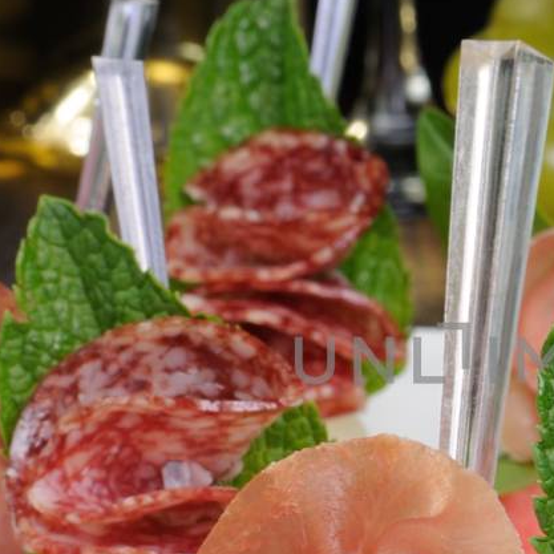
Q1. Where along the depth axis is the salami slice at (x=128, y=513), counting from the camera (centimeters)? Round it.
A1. That's 38 cm.

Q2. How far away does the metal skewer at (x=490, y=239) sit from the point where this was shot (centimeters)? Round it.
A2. Its depth is about 37 cm.

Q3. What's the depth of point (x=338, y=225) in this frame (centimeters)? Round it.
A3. About 46 cm from the camera.

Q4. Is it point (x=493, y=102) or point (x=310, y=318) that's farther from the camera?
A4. Point (x=310, y=318) is the farther one.

